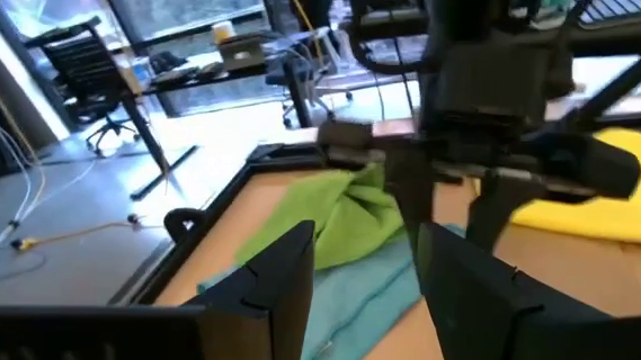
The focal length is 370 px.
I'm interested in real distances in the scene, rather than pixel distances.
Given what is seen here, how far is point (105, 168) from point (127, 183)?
653mm

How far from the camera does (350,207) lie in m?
0.45

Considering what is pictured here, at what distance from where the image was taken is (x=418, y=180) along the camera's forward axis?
22.8 cm

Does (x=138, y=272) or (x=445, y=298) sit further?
(x=138, y=272)

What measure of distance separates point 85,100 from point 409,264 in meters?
2.49

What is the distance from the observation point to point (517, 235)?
1.322 ft

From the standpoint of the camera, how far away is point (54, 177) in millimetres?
3685

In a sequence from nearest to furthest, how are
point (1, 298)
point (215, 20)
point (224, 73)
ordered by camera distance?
point (224, 73)
point (1, 298)
point (215, 20)

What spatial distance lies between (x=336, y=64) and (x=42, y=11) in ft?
10.24

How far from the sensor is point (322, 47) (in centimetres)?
265.8

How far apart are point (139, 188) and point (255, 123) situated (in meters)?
1.12

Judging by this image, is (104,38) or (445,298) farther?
(104,38)

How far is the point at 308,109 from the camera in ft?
7.54

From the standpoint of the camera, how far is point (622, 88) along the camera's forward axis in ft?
1.40

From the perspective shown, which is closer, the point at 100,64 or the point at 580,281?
the point at 580,281

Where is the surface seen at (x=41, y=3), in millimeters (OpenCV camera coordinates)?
(-2757, -1742, 3658)

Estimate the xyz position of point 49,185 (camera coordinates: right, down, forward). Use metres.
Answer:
(-2.584, 0.048, 3.540)

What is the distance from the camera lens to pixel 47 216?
2954mm

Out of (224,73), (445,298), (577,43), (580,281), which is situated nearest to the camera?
(445,298)

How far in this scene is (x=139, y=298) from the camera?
464 mm

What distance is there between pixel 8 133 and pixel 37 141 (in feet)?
1.02

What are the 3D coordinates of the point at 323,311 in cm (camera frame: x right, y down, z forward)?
(0.4, 13.7, 38.0)

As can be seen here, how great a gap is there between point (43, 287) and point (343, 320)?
2451 mm
